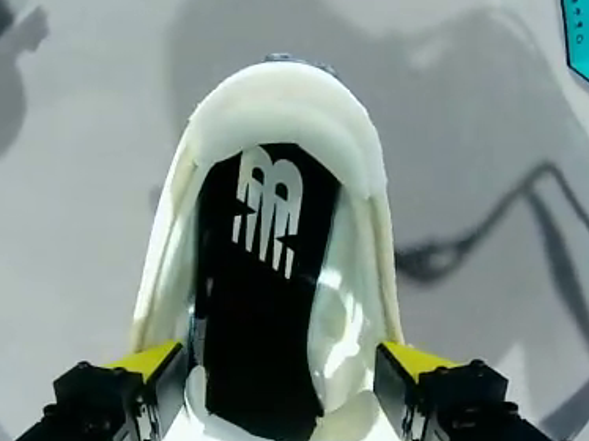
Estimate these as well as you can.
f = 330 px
Measured from the camera, the surface at (501, 35) is 17.6 cm away.
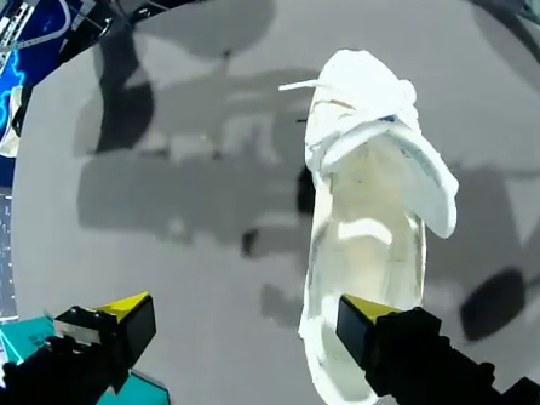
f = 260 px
Measured from the camera, the table at pixel (183, 98) is 29.2 cm away.
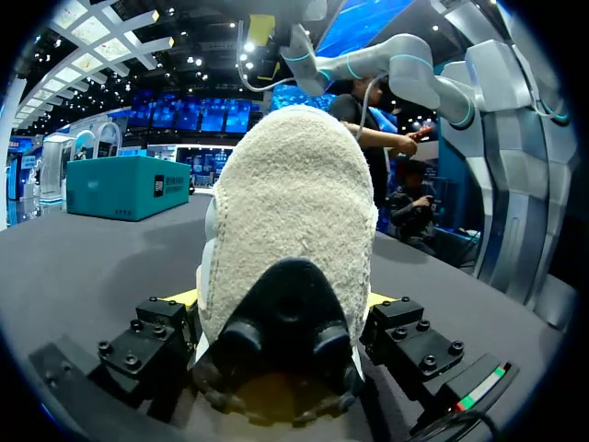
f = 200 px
Measured from the camera, the surface at (344, 278) is 6.6 cm away.
